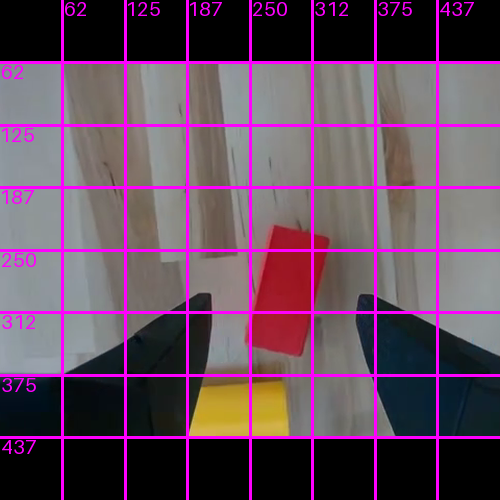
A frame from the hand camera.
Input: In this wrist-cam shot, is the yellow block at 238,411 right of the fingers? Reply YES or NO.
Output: NO.
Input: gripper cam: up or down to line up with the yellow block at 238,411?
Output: Down.
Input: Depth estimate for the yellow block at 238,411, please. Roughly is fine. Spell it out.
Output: Seventeen centimetres.
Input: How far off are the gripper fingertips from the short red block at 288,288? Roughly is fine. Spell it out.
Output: Six centimetres.
